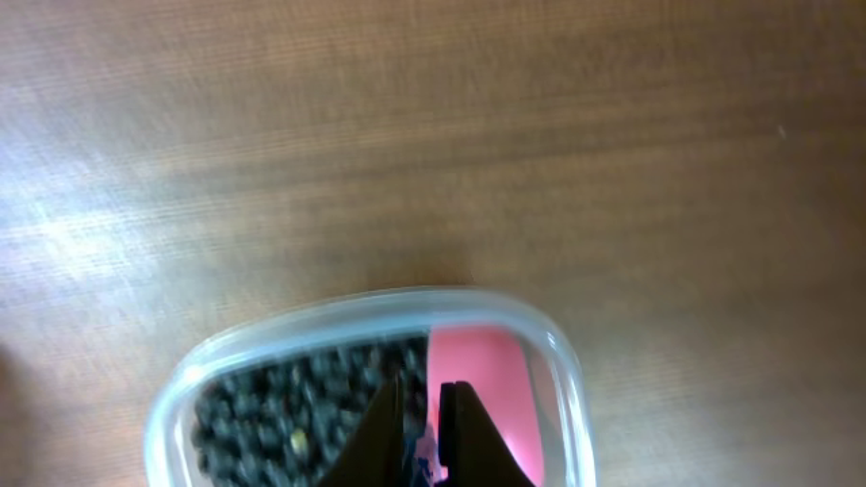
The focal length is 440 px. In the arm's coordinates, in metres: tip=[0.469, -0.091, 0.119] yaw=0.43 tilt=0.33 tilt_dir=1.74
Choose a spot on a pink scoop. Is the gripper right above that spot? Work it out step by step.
Pink scoop: at (476, 352)
Spot straight below the gripper: (414, 324)
Offset right in the picture ≈ 0.024 m
Offset up in the picture ≈ -0.014 m
Picture right, in the arm's axes = (cos(yaw), sin(yaw)) = (cos(0.43), sin(0.43)) = (0.909, 0.417)
Picture up, in the arm's axes = (-sin(yaw), cos(yaw)) = (-0.417, 0.909)
Move = offset right × picture right + offset up × picture up = 0.024 × (0.909, 0.417) + (-0.014) × (-0.417, 0.909) = (0.028, -0.003) m
Goal = tip + move = (0.469, -0.091) + (0.028, -0.003) = (0.497, -0.094) m
Distance to move = √(0.028² + (-0.003)²) = 0.028 m
Lined up (within 0.02 m)? 0.028 ≥ 0.02, so no
